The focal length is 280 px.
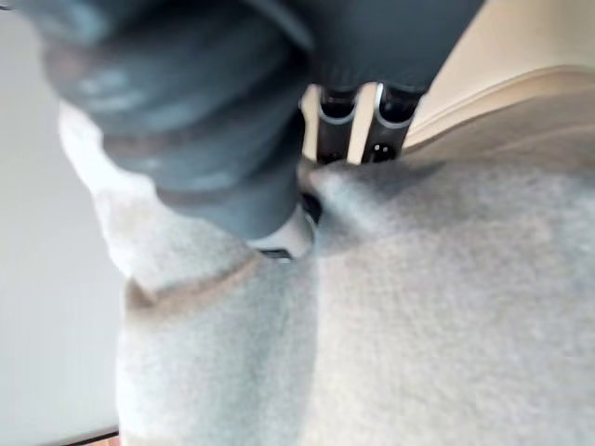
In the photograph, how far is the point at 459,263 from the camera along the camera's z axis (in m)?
0.086

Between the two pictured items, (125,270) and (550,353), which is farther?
(125,270)

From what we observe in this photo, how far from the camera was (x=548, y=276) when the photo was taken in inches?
3.07

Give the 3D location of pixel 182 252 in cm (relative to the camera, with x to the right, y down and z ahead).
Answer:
(-4.0, 0.7, 10.5)

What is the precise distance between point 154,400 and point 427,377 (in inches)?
3.68

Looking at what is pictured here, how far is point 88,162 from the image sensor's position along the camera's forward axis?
117mm

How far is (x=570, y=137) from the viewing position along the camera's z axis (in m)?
0.087

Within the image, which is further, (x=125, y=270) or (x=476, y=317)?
(x=125, y=270)

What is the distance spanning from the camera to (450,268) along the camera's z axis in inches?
3.42

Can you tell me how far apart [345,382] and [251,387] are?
0.034 m

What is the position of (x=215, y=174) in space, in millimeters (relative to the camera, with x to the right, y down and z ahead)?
(-16, -13, 60)

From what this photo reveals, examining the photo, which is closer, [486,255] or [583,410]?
[583,410]

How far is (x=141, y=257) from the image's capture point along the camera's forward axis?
10.9 centimetres

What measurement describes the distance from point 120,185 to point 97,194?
0.049 feet

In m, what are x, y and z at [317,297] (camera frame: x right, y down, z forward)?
(0.010, 0.024, 0.105)

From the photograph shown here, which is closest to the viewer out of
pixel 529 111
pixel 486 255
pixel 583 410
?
pixel 583 410

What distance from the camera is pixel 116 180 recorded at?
114mm

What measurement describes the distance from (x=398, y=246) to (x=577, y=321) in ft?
0.161

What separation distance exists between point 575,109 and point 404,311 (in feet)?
0.327

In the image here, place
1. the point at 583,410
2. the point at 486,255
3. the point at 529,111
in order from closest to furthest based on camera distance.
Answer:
the point at 583,410
the point at 486,255
the point at 529,111

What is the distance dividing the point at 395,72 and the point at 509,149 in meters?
0.049

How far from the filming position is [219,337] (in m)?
0.099

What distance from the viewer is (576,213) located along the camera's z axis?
7.7 centimetres
